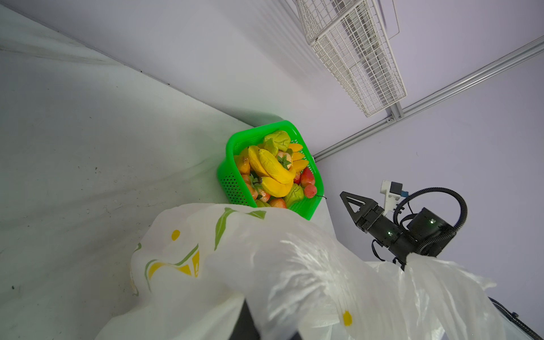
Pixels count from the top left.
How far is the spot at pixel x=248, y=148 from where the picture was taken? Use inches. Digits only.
17.2
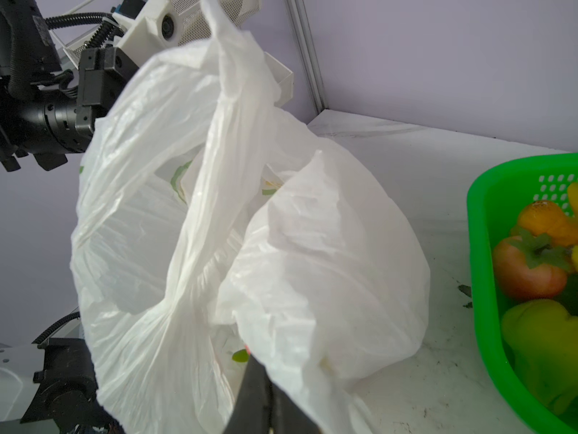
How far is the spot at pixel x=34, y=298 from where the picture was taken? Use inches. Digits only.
20.2
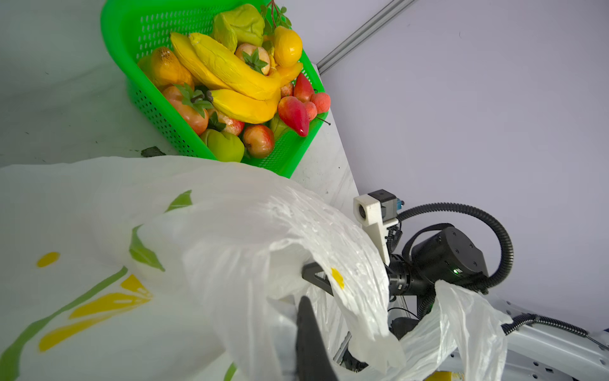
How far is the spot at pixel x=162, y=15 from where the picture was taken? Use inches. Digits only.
10.2
